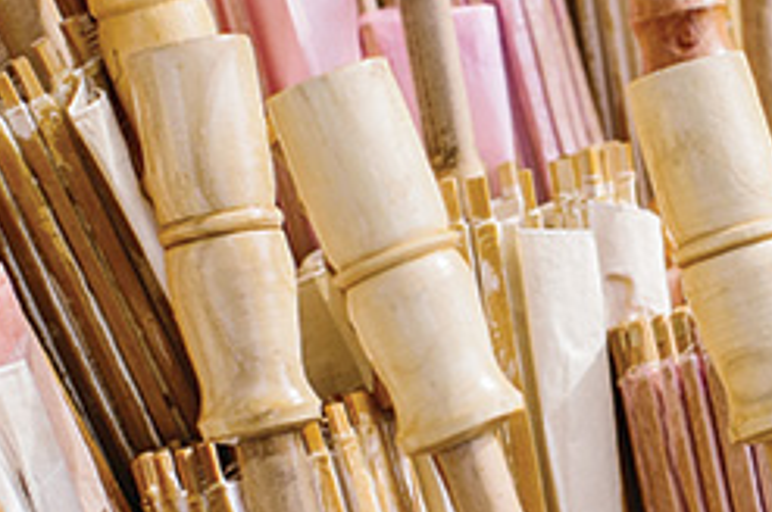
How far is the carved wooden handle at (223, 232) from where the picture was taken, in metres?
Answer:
About 0.766m from the camera.
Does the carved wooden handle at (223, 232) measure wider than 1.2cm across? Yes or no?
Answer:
Yes.
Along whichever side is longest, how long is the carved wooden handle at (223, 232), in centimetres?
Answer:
I'd put the carved wooden handle at (223, 232) at 8.2cm.
